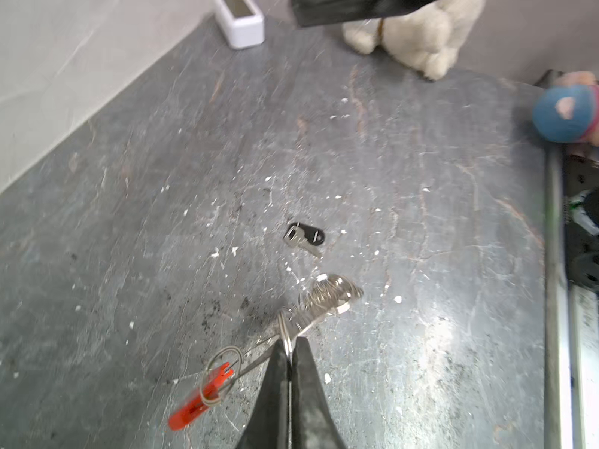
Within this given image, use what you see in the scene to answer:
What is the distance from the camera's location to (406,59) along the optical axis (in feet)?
1.55

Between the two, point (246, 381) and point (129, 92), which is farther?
point (129, 92)

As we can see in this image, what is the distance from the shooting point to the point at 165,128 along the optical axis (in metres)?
0.41

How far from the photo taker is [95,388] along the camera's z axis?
254mm

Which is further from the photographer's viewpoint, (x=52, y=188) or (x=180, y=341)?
(x=52, y=188)

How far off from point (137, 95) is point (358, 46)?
1.411 feet

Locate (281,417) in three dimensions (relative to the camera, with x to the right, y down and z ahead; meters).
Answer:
(-0.005, 0.047, 0.068)

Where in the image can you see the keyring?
[314, 235]

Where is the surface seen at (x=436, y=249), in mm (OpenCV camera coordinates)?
(172, 28, 325)

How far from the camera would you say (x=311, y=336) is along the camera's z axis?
0.28 meters

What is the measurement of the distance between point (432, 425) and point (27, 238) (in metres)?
0.51

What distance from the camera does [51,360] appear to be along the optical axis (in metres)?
0.26

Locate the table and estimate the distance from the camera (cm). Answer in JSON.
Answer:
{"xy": [399, 175], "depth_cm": 37.4}

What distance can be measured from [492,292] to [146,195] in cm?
45.9

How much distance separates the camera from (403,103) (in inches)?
17.42

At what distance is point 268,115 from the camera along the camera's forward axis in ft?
1.39

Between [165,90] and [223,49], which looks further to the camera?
[223,49]

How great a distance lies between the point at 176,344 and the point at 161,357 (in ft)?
0.06

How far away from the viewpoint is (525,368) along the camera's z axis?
0.27 m
